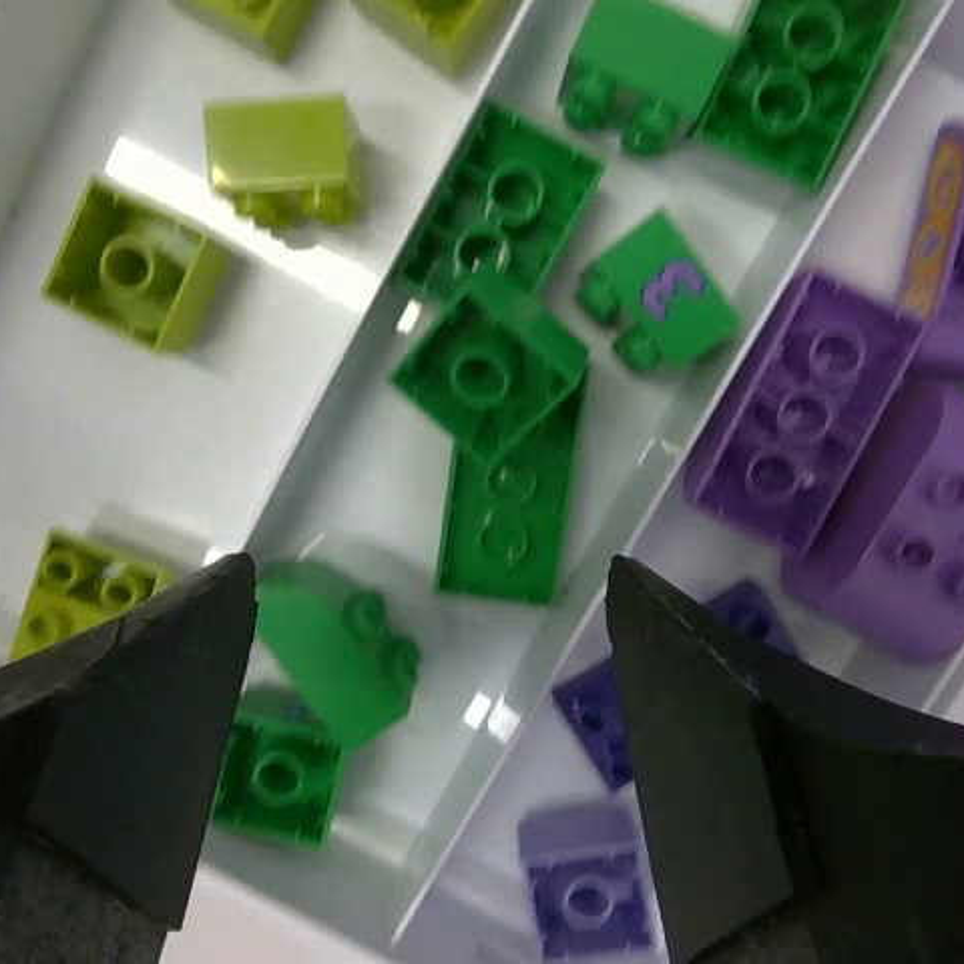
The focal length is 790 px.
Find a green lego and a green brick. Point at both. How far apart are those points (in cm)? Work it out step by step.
Green lego: pixel (509, 199), depth ≈ 18.9 cm
Green brick: pixel (647, 290), depth ≈ 17.6 cm
Gap across the image ≈ 3.9 cm
Depth gap = 18.9 − 17.6 = 1.3 cm
Total distance = √(gap across the image² + depth gap²) = √(3.9² + 1.3²) = 4.1 cm
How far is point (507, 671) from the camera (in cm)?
22.1
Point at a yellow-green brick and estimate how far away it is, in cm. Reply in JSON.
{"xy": [286, 159], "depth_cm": 17.5}
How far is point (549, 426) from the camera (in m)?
0.201
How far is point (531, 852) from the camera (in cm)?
20.6
